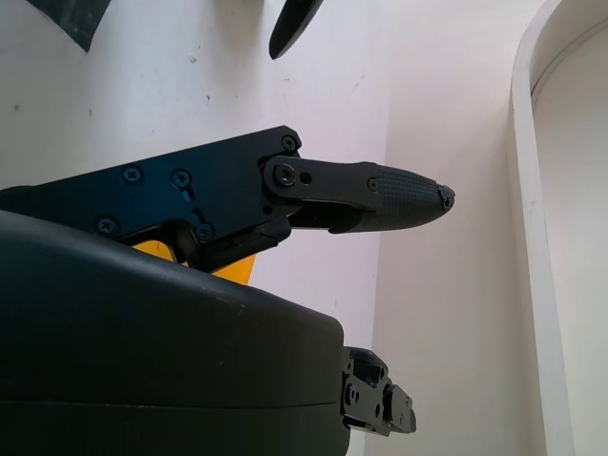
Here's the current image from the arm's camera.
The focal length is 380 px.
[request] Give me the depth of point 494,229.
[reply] 26.8 in.
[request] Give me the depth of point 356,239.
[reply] 19.6 in.
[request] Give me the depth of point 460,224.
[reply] 27.8 in.
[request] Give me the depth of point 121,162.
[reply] 7.3 in.
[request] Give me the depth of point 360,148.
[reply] 20.6 in.
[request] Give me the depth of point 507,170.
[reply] 27.4 in.
